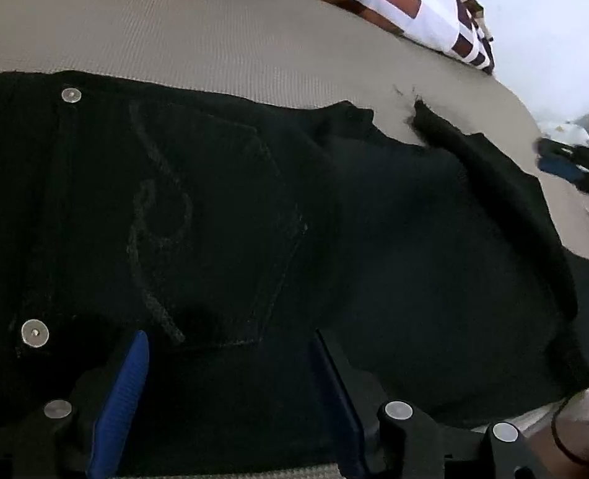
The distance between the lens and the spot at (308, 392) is 16 centimeters.
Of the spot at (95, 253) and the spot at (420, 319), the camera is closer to the spot at (95, 253).
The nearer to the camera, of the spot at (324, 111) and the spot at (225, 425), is the spot at (225, 425).
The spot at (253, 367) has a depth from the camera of 15 centimeters.
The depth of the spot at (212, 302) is 15 centimeters.
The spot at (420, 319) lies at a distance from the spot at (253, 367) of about 11 centimeters.
